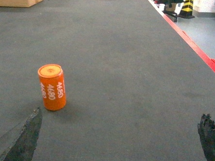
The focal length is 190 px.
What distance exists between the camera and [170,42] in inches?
28.96

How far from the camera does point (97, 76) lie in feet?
1.635

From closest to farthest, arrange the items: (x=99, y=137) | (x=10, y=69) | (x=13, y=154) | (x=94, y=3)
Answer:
(x=13, y=154), (x=99, y=137), (x=10, y=69), (x=94, y=3)

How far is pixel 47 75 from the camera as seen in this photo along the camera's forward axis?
34.1 centimetres

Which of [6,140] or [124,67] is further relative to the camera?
[124,67]

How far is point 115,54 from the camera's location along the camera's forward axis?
621 mm

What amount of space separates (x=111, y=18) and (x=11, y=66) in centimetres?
60.3

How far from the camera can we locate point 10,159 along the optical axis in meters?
0.070

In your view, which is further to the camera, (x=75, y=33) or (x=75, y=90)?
(x=75, y=33)

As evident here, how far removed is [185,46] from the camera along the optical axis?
0.708m

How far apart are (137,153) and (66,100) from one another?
17.9 cm

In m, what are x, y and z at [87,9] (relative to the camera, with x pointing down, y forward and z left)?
(-0.418, 1.131, 0.118)

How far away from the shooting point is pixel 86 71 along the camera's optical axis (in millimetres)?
515

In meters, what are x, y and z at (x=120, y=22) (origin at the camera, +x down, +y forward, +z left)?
(-0.279, 0.928, -0.059)

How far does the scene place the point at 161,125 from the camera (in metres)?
0.366

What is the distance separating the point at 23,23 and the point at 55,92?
2.158 ft

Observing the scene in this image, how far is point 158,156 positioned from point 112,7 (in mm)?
1075

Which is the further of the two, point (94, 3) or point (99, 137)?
point (94, 3)

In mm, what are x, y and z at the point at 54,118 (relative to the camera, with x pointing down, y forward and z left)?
(72, 364, 100)

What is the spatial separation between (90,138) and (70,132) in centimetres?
3.8

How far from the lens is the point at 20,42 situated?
2.216ft

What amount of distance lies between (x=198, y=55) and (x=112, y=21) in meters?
0.459

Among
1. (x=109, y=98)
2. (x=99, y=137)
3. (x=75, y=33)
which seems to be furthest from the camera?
(x=75, y=33)
